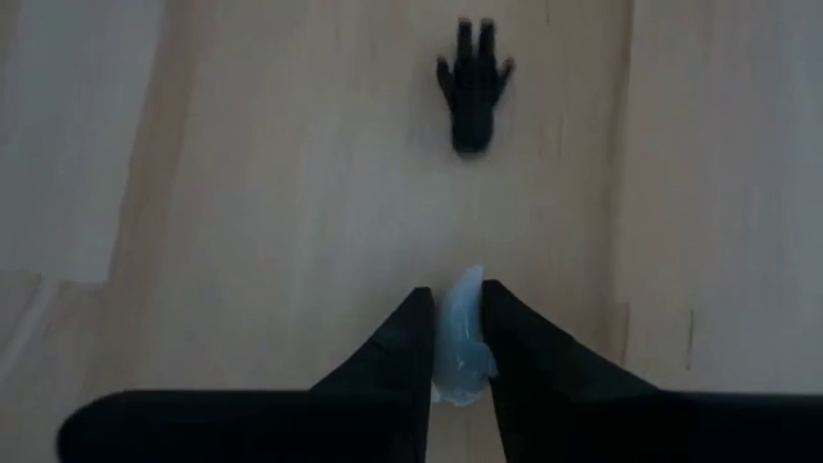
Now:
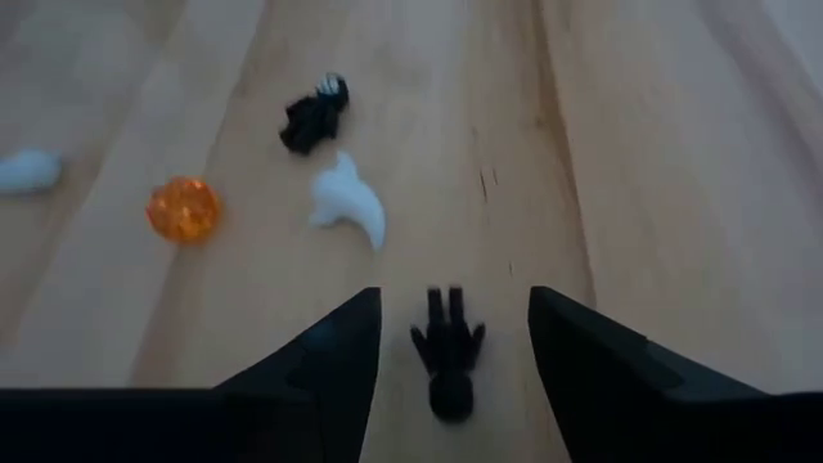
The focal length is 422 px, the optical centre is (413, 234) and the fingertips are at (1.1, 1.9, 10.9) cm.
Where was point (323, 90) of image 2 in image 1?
out of view
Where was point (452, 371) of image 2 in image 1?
[474, 104]
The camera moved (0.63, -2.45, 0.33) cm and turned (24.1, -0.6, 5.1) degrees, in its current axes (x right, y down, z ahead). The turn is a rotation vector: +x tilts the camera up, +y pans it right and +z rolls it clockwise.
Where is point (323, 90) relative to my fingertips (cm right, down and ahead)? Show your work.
Same point in image 1: out of view, so can't triangulate
Estimated depth ≈ 16.7 cm
Right of the camera = (x - centre x) * depth / focal length = (323 - 413) * 16.7 / 422 = -3.6 cm
Down from the camera = (y - centre y) * depth / focal length = (90 - 234) * 16.7 / 422 = -5.7 cm
Offset = (right, down, depth) - fingertips = (-3.6, -5.7, 16.7) - (1.1, 1.9, 10.9) = (-4.7, -7.6, 5.8) cm
Between the fingers? no
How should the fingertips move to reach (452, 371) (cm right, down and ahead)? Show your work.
Same point in image 1: (474, 104)
Lens distortion: small
With the camera's turn undone = (474, 104) rotated by (-24.1, 0.6, -5.1) degrees = (473, 280)
Disparity in y = 280 - 371 = -91 px
Pixels from centre = 280 - 234 = 46 px
Depth = (focal length * move down - pixels from centre * move ahead) / disparity = (422 * (-2.45) - 46 * 0.33) / (-91) = (-1033.9 - 15.18) / (-91) = -1049.08 / (-91) = 11.5 cm
Right of the camera = (x - centre x) * depth / focal length = (452 - 413) * 11.5 / 422 = 1.1 cm
Down from the camera = (y - centre y) * depth / focal length = (371 - 234) * 11.5 / 422 = 3.7 cm
Offset = (right, down, depth) - fingertips = (1.1, 3.7, 11.5) - (1.1, 1.9, 10.9) = (0.0, 1.8, 0.6) cm
Between the fingers? no
